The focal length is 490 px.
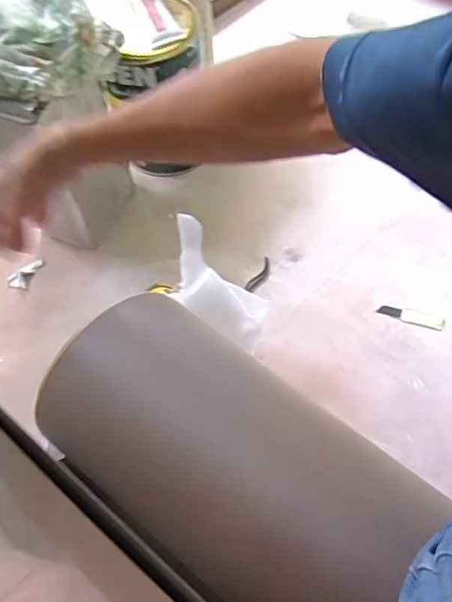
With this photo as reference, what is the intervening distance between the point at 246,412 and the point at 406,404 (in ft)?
0.983

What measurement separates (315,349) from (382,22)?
30.88 inches

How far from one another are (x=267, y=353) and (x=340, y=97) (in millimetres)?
438

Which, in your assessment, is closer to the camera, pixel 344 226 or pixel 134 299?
pixel 134 299

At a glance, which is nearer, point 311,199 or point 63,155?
point 63,155

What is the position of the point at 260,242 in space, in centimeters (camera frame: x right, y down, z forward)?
(5.8, -9.2, 81.6)

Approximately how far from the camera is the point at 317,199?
84.5 centimetres

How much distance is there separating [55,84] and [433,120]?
1.676 ft

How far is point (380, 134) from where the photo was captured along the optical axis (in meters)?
0.303

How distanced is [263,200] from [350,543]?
1.953ft

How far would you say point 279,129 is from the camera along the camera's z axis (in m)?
0.370

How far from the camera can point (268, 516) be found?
0.411 metres

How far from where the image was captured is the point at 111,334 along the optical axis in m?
0.494

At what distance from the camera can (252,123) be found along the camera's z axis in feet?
1.235

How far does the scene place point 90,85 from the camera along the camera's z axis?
68.4 cm

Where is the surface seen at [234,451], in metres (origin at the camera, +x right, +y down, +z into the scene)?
(0.009, 0.142, 0.443)

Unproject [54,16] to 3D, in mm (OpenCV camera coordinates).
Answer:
(-202, -335, 651)

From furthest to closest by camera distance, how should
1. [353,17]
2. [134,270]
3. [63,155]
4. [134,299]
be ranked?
[353,17], [134,270], [134,299], [63,155]

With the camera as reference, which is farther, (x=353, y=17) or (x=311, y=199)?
(x=353, y=17)

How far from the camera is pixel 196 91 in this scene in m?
0.382

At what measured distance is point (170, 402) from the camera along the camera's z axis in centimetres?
46.4

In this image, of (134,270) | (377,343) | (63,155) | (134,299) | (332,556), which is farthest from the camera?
(134,270)

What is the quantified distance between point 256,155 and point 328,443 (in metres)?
0.267
